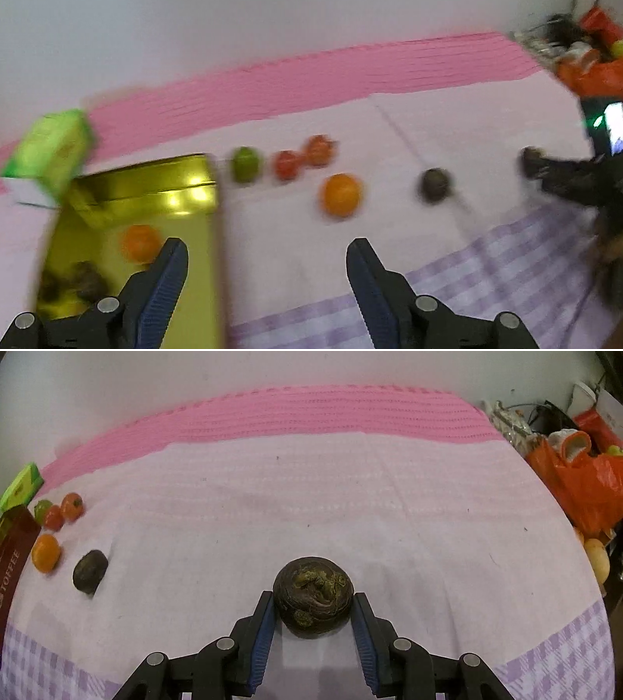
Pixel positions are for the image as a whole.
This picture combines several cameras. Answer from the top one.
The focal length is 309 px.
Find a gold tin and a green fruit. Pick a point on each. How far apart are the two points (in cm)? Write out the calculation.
Gold tin: pixel (188, 323), depth ≈ 22.3 cm
Green fruit: pixel (245, 164), depth ≈ 30.4 cm
Offset in the image plane ≈ 13.8 cm
Depth offset = 30.4 − 22.3 = 8.1 cm
Distance = √(offset in the image plane² + depth offset²) = √(13.8² + 8.1²) = 16.0 cm
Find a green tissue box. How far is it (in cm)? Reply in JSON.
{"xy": [49, 149], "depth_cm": 31.2}
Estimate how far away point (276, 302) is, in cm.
23.0
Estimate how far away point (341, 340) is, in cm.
20.1
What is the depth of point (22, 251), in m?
0.280
